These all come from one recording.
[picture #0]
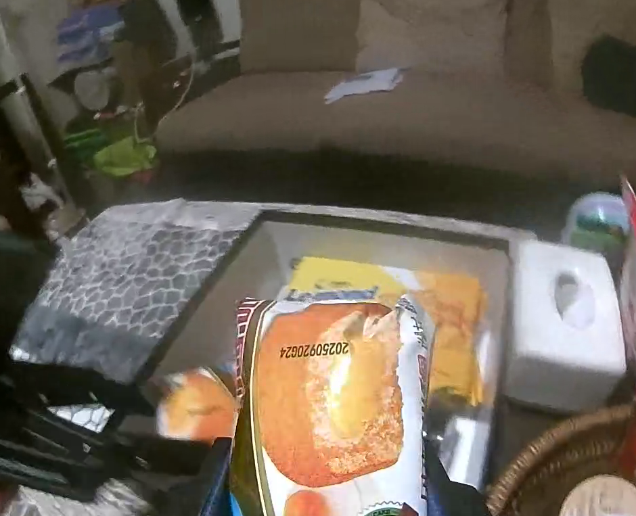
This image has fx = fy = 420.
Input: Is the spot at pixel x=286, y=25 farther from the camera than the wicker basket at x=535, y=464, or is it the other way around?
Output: the spot at pixel x=286, y=25
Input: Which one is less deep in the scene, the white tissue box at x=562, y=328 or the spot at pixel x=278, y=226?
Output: the white tissue box at x=562, y=328
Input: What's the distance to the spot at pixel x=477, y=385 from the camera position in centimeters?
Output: ~33.8 cm
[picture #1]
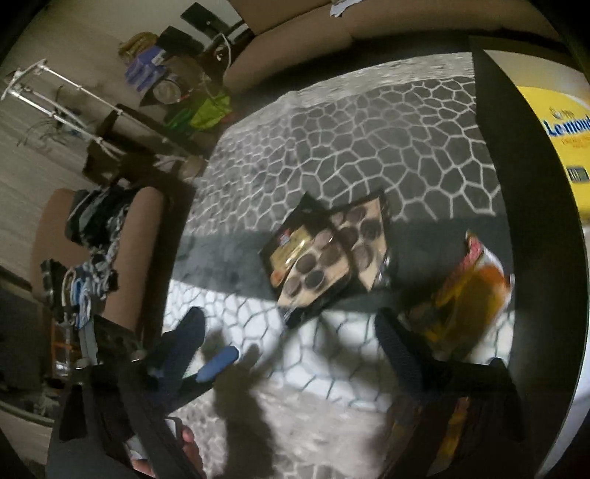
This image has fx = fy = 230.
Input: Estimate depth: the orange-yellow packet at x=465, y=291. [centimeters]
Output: ~12.2 cm
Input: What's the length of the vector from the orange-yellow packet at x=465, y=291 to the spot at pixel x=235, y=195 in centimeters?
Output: ~35.5 cm
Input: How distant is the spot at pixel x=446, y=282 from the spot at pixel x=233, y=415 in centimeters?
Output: ~29.7 cm
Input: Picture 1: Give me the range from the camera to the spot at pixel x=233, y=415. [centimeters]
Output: ~23.7 cm
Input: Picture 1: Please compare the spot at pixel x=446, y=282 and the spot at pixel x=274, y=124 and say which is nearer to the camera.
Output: the spot at pixel x=446, y=282
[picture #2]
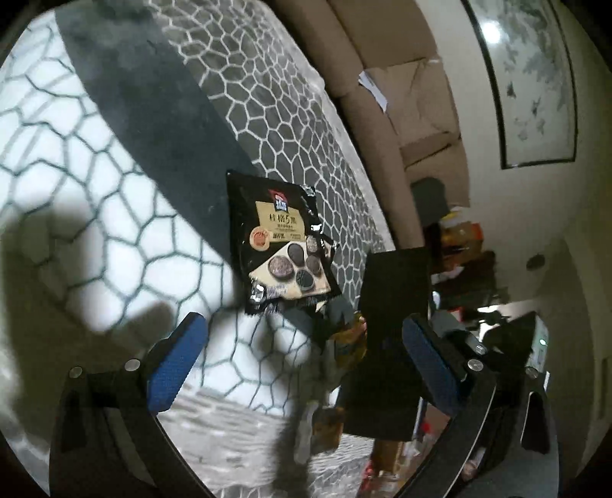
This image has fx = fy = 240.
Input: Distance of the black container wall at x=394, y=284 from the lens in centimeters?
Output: ~37.5 cm
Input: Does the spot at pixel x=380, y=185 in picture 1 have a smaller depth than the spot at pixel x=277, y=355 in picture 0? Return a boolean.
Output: false
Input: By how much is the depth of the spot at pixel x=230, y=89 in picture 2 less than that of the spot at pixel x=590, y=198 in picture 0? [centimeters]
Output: 25.8 cm
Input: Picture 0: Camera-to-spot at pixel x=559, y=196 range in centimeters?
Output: ~95.6 cm
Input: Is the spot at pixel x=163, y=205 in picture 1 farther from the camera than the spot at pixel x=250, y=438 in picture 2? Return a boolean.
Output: true
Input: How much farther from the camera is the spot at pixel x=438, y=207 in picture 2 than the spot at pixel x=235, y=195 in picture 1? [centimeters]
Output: 110.8 cm
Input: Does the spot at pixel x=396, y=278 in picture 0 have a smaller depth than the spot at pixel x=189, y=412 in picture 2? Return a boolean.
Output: false
